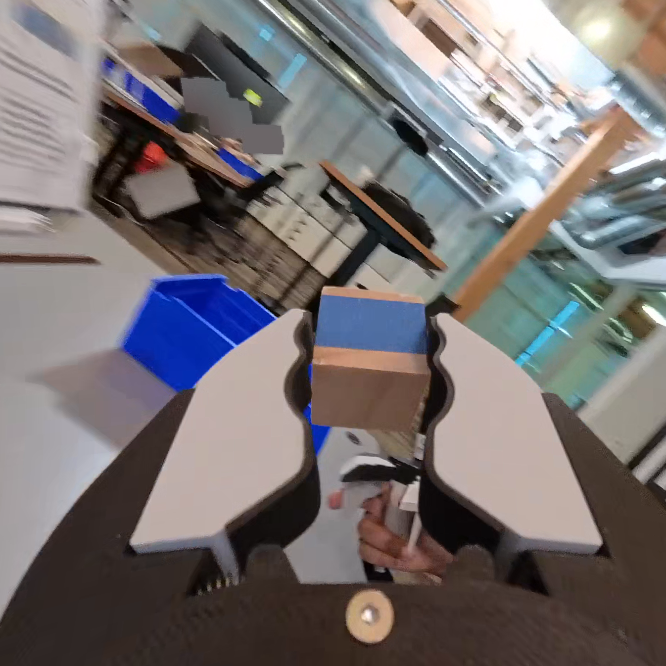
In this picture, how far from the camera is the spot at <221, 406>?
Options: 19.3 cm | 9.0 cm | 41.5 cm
9.0 cm

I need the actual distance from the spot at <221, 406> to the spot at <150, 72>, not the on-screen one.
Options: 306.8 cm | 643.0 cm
306.8 cm

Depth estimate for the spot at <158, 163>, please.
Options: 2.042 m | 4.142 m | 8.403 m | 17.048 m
4.142 m

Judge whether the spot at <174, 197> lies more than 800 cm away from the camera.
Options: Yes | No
No

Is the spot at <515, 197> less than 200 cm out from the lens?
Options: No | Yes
No

